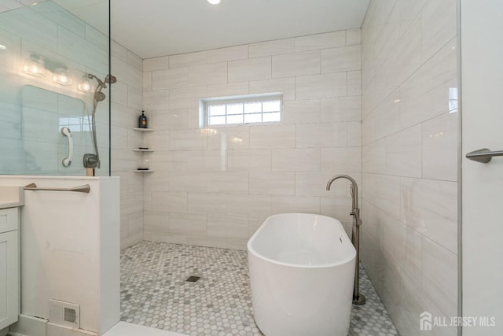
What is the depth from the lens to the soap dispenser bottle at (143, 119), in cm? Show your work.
Edges: (142, 110), (142, 128)
Actual size across the view: about 26.6 cm
Size in pixels = 128 - 110 = 18 px
Focal length: about 210 px
Distance from the camera = focal length * actual size / size in pixels = 210 * 26.6 / 18 = 310.3 cm
